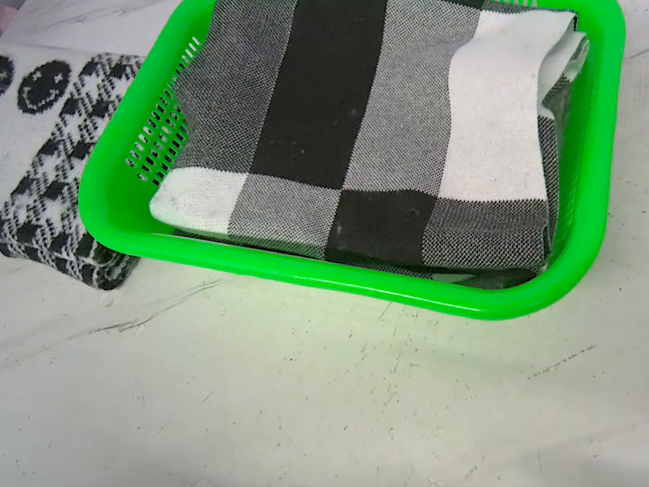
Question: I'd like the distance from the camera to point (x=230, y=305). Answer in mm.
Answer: 429 millimeters.

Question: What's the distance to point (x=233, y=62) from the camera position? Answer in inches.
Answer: 16.4 inches.

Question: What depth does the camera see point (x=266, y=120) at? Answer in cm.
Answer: 39.3 centimeters.

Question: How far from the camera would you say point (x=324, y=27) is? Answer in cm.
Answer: 40.2 centimeters.

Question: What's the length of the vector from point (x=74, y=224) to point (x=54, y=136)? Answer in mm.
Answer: 115 millimeters.

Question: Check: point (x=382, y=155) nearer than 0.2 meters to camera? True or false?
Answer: False.

